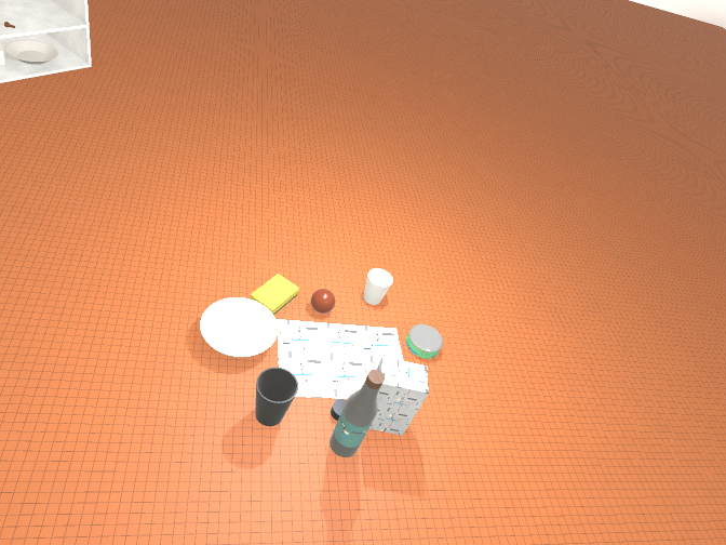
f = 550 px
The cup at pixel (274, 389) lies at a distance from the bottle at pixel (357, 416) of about 0.20 meters.
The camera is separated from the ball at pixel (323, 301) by 1.30 meters.
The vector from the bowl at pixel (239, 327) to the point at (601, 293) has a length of 1.13 meters.
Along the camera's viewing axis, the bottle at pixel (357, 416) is 0.99 meters out.
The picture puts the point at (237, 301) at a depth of 1.26 meters.
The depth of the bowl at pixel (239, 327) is 1.24 meters.
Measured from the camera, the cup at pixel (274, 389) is 1.10 meters away.
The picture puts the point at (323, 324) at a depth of 1.32 meters.
